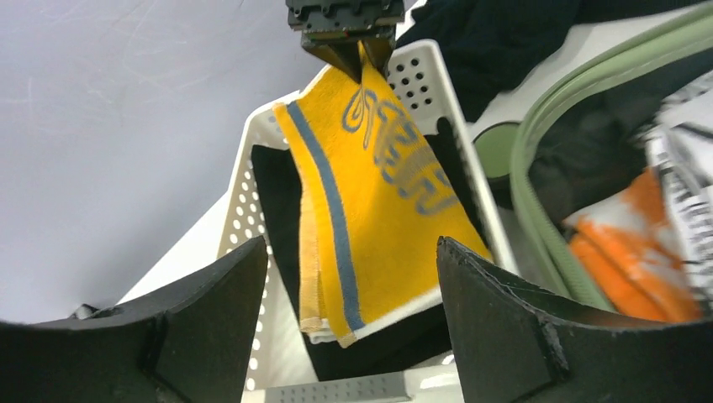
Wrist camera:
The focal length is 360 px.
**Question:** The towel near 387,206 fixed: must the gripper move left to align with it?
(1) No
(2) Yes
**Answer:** (1)

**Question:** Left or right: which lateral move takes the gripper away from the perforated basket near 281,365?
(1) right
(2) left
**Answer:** (1)

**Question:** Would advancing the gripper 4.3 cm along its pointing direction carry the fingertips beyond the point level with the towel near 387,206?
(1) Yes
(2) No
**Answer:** (2)

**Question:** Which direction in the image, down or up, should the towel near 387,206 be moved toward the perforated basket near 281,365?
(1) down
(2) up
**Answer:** (1)

